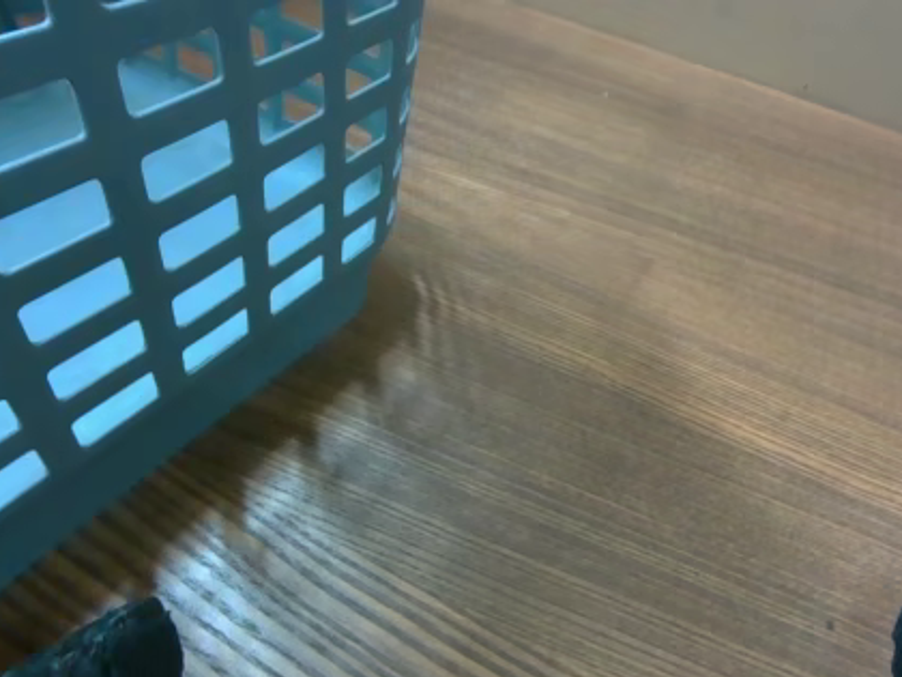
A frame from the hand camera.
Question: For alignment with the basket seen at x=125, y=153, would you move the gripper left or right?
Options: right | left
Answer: left

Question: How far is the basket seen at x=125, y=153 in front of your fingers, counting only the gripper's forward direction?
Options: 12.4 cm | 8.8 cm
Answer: 8.8 cm

